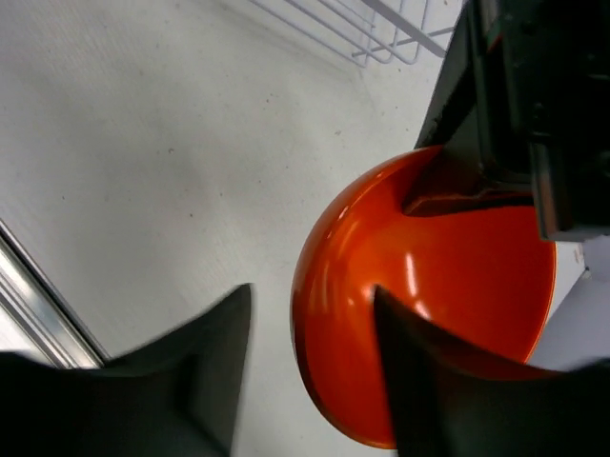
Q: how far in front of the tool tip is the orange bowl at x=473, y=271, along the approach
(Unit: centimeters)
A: ~1.1 cm.
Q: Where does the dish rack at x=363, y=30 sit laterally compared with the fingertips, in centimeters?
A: Right: 5.2 cm.
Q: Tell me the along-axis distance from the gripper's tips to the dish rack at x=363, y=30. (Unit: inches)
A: ~12.3 in.
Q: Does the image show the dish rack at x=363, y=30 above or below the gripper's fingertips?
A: Above.
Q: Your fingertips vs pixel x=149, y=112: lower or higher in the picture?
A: Lower.
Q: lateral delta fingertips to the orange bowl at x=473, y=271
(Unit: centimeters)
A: Right: 7.2 cm.
